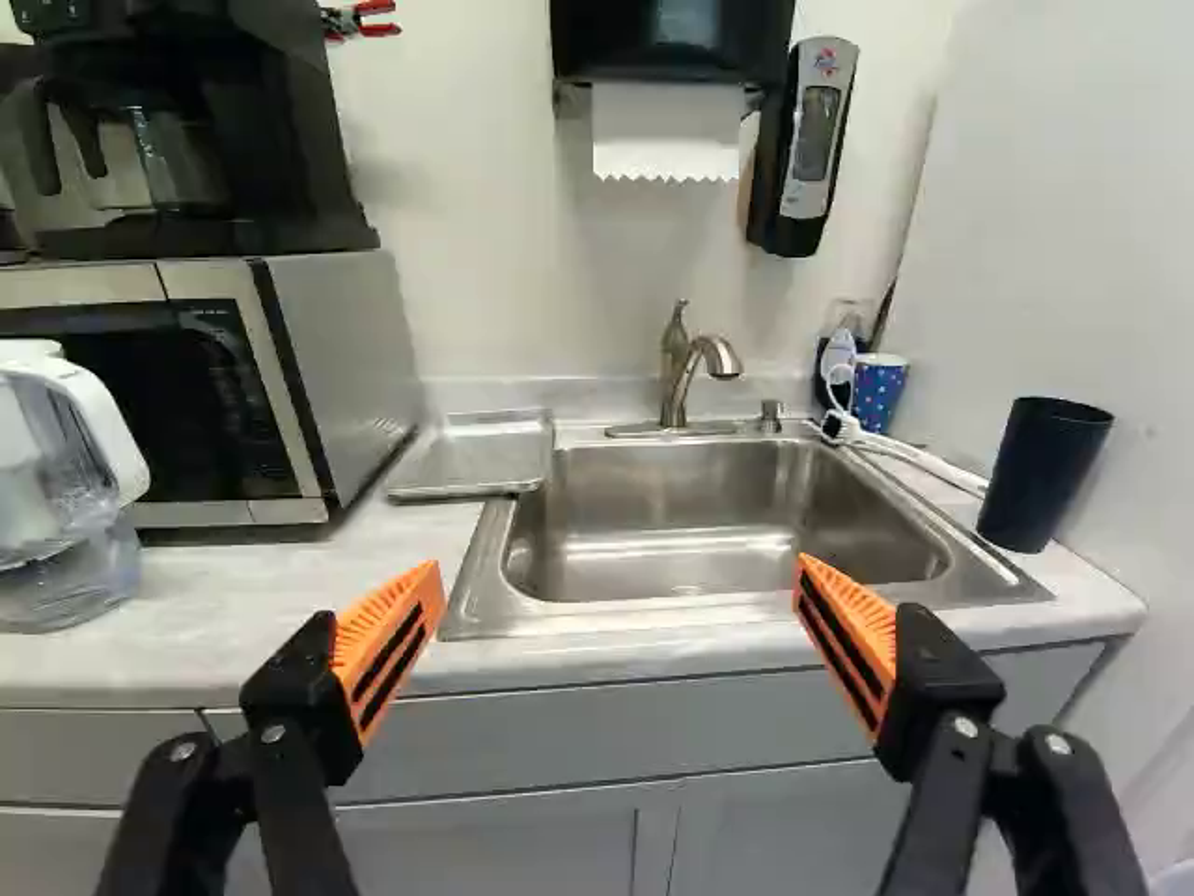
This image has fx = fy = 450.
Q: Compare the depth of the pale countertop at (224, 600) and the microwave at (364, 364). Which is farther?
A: The microwave
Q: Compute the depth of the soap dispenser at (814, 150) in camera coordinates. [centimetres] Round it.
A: 69 cm
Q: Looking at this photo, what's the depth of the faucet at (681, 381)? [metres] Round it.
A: 0.78 m
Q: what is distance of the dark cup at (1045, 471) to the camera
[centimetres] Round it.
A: 48 cm
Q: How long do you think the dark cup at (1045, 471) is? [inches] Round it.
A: 7 in
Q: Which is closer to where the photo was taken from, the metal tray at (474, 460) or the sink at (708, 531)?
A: The metal tray
